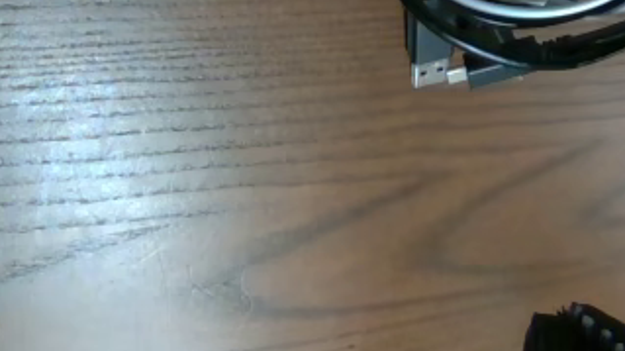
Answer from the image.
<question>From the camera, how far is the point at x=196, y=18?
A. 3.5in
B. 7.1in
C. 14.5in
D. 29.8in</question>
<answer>B</answer>
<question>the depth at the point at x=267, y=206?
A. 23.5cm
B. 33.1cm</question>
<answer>A</answer>
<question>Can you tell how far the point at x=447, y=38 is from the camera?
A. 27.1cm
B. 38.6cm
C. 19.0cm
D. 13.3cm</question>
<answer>C</answer>
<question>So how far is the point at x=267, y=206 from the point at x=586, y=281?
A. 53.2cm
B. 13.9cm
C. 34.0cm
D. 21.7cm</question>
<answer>D</answer>
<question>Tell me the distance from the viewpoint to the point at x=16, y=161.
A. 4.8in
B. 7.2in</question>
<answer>B</answer>
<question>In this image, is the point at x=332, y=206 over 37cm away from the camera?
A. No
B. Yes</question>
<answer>A</answer>
